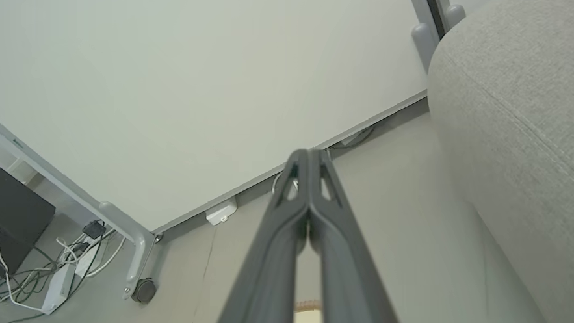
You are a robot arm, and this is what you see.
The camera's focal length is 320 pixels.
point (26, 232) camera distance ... 1.824 m.
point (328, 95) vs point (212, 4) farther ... Point (328, 95).
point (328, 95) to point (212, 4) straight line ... 0.325 m.
